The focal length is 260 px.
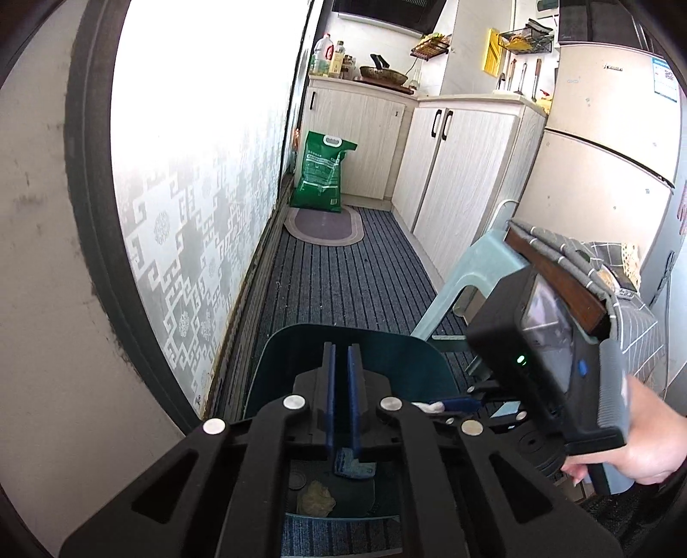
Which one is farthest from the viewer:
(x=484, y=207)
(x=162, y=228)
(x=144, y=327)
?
(x=484, y=207)

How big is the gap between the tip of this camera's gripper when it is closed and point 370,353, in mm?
222

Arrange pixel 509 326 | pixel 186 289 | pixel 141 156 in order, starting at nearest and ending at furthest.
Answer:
pixel 509 326 → pixel 141 156 → pixel 186 289

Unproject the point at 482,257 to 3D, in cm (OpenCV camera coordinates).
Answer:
(18.0, -3.4, 30.1)

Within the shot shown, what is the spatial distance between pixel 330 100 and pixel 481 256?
1.26 meters

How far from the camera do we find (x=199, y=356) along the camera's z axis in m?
0.31

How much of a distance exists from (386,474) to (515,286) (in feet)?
1.43

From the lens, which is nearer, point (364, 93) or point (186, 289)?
point (186, 289)

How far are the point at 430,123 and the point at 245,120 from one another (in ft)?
3.11

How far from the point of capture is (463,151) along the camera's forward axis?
74.9cm

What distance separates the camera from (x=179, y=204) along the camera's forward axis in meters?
0.21

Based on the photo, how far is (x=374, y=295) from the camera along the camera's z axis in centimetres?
85.9

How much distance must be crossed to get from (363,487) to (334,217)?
1177 millimetres

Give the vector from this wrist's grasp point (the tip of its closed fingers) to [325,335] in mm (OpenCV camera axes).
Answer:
(-20, 27, 191)

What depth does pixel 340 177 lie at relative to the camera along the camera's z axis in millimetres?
1305

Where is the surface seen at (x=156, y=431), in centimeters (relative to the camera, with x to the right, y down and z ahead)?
(-11.6, 9.2, 11.6)

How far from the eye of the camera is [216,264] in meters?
0.36

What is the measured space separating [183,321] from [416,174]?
1.17 meters

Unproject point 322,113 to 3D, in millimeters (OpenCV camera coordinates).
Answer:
(-98, -895, 1171)

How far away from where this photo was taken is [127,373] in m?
0.10

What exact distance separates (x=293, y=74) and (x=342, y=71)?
26.27 inches

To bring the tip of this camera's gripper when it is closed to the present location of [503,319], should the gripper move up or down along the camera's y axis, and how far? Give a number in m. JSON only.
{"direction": "up", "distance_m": 0.020}

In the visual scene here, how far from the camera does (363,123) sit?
121.7 cm

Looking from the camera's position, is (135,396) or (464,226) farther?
(464,226)

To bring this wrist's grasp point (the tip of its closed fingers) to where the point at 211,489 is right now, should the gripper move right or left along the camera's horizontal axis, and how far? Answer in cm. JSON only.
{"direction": "left", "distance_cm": 3.3}

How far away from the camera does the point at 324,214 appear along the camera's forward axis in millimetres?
1317

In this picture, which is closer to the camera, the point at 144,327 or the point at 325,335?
the point at 144,327
